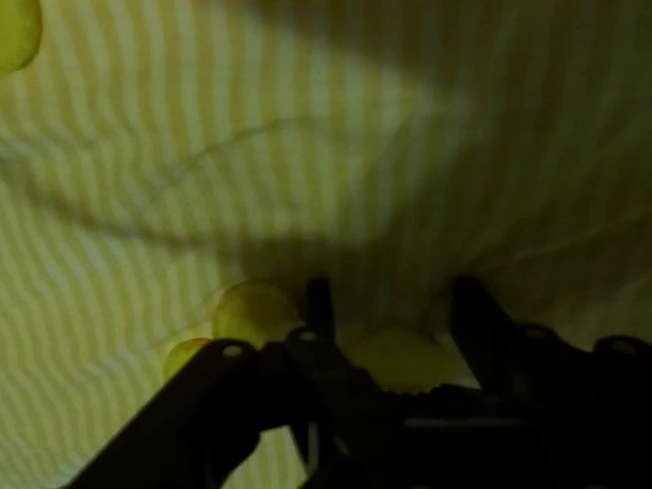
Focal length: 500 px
The surface at (263, 286) and the surface at (428, 43) are 0.086 m apart.
Of the striped cover at pixel (4, 285) and the surface at (428, 43), the one sitting further away is the striped cover at pixel (4, 285).
Taking depth into account, the surface at (169, 86) and the striped cover at pixel (4, 285) are 0.104 m apart.
Looking at the yellow disc at pixel (401, 360) and the surface at (629, 42), what sits nearer the lens is the surface at (629, 42).
From the look of it, the surface at (169, 86) is 0.128 m from the camera.
From where the picture was taken, the surface at (263, 286) is about 0.159 m away.
The distance between the lens and the surface at (375, 178) is 0.137 m.
